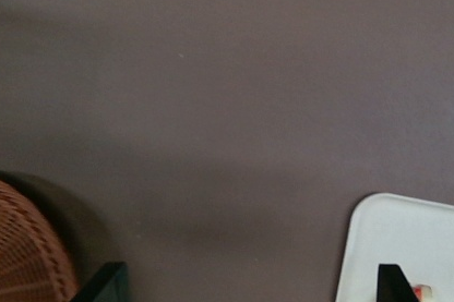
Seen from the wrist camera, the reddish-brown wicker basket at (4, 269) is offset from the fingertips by 0.28 m left.
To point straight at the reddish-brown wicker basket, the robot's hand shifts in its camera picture down.
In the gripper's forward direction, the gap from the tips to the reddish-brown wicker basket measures 0.25 m.
